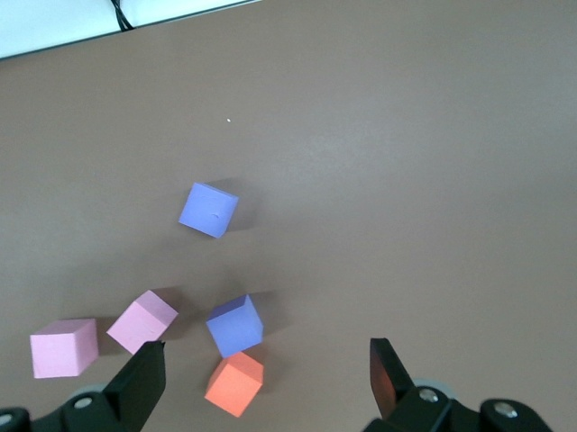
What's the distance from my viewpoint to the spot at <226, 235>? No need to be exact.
21 inches

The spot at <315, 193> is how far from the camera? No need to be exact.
21 inches

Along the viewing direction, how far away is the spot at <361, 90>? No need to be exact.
21 inches

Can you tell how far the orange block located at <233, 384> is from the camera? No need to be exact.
20 inches

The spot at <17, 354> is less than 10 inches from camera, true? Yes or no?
no

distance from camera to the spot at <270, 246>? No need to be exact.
21 inches

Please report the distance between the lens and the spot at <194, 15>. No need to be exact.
20 inches

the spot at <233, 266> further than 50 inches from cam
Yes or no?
no

